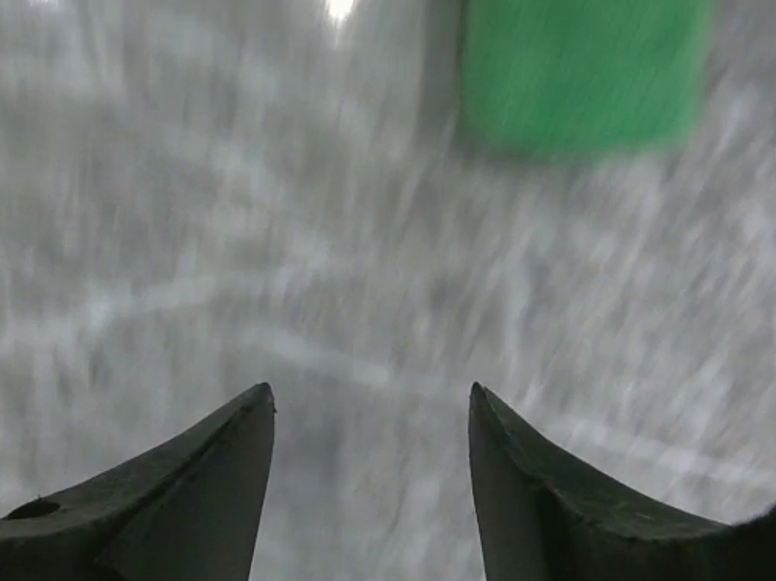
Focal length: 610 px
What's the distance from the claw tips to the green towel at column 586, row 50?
10.5 centimetres.

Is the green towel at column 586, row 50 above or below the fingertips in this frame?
Above.

